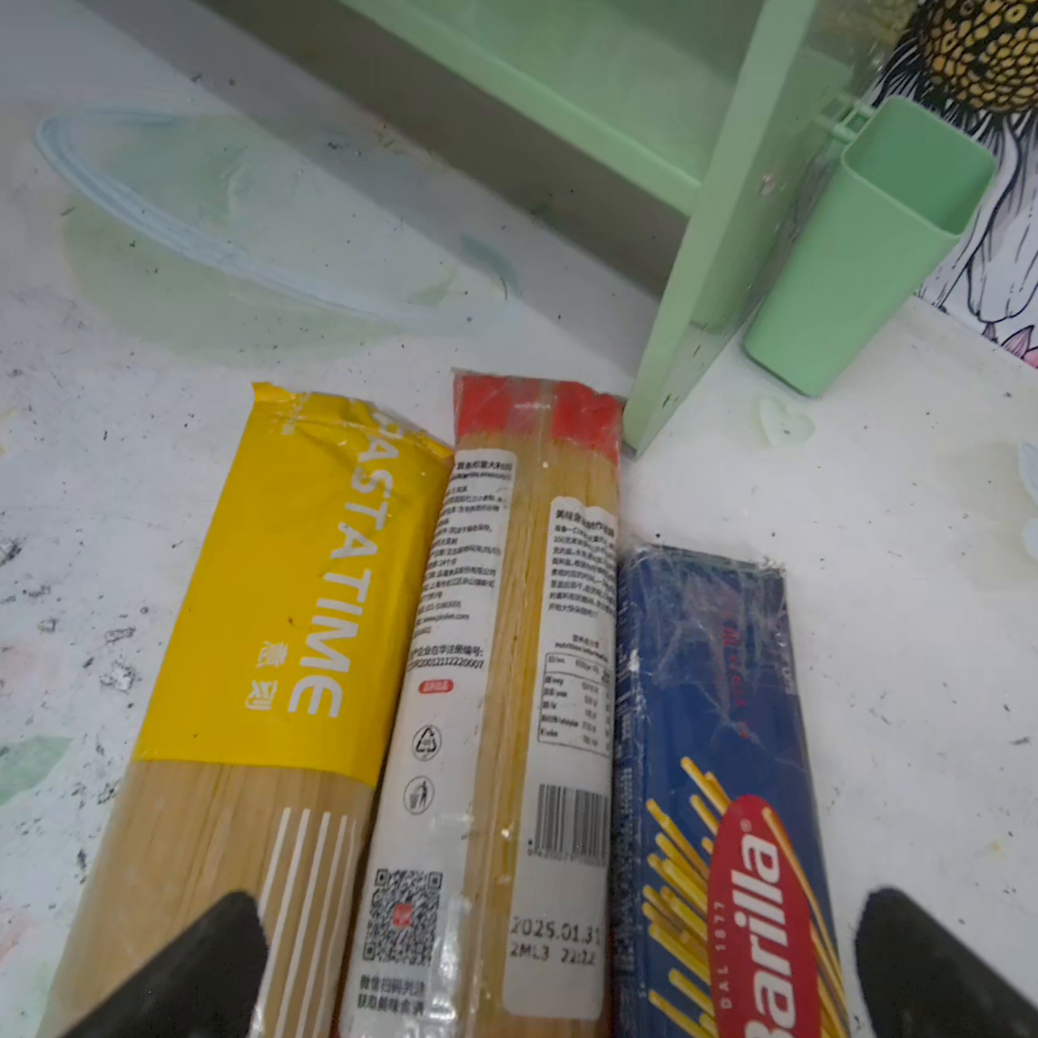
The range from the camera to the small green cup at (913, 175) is 31.0 cm.
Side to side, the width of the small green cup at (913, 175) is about 5.5 cm.
